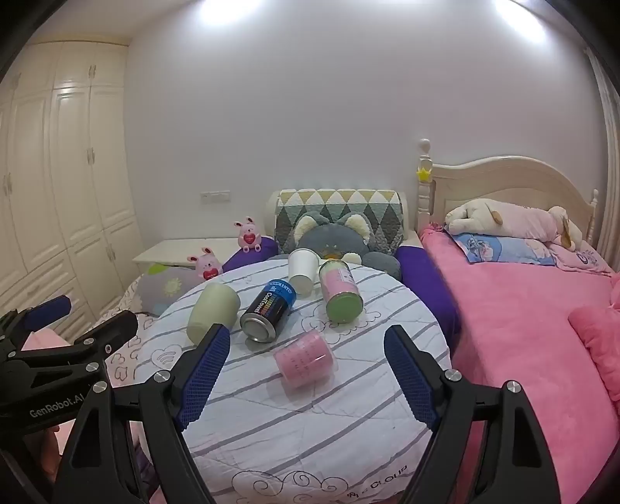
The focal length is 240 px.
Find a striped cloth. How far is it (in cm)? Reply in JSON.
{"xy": [341, 440], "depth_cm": 21.4}
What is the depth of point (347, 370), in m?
0.312
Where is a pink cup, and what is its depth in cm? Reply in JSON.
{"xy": [304, 361], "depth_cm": 27.9}
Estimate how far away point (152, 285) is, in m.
1.161
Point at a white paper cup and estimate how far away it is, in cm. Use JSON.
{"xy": [302, 261], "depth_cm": 51.8}
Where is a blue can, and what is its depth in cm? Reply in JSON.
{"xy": [263, 321], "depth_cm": 35.6}
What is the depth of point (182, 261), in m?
1.323
